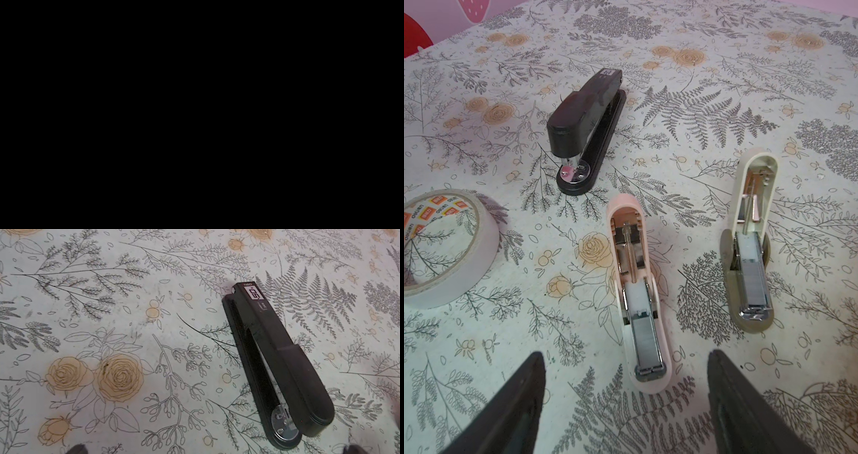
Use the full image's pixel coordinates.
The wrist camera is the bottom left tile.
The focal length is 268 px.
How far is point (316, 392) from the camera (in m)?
0.21
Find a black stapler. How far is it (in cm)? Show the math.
Pixel: (277, 365)
Opposite edges: (249, 281), (305, 436)
Size in pixels = √((305 − 249)² + (436 − 281)²) = 165 px
Physical size ≈ 14.2 cm
Depth = focal length × physical size ÷ size in pixels = 268 × 14.2 ÷ 165 = 23.1 cm
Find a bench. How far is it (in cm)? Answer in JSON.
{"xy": [12, 303], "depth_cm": 23.0}
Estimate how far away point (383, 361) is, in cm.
33.6
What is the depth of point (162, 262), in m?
0.30
